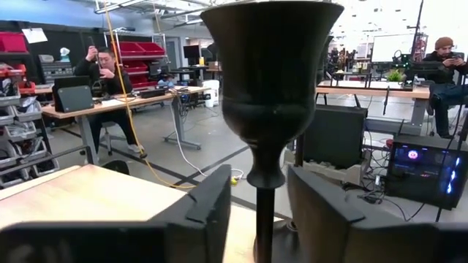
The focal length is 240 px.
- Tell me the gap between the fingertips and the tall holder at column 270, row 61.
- roughly 51 mm
